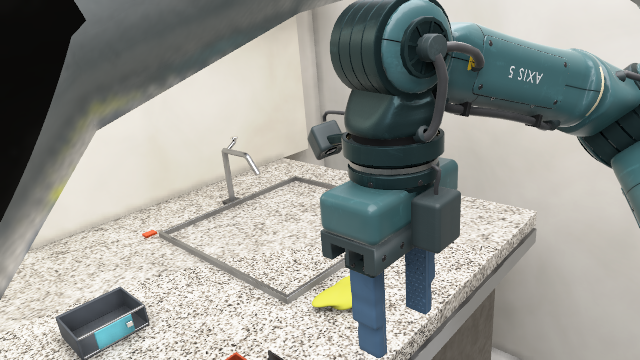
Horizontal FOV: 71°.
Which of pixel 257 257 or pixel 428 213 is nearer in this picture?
pixel 428 213

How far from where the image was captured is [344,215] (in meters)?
0.282

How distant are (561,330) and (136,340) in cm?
171.8

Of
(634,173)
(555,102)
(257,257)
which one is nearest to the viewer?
(555,102)

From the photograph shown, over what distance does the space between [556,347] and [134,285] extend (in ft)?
5.732

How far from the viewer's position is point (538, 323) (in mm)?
1953

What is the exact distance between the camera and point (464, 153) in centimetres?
194.7

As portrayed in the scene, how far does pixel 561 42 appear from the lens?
1563mm

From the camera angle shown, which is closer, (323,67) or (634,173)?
(634,173)

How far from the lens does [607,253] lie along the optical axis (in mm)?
1672

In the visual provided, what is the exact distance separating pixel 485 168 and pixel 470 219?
22.78 inches

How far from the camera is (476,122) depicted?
1.866m

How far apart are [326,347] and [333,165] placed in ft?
5.474

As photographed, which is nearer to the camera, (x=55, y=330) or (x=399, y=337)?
(x=399, y=337)

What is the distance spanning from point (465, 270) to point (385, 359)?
0.381 meters

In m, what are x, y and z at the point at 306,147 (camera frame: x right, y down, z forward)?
(-0.070, -0.169, 2.312)

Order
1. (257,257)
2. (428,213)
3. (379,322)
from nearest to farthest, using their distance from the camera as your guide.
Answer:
(428,213)
(379,322)
(257,257)

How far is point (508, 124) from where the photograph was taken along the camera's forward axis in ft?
5.832

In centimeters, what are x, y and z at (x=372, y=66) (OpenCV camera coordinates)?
(3.0, -6.6, 25.8)

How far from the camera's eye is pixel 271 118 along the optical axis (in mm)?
2103

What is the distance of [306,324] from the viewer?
3.230ft

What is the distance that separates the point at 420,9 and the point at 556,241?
1.809 meters

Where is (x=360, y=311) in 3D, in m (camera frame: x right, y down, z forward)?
(0.029, 0.095, 0.321)
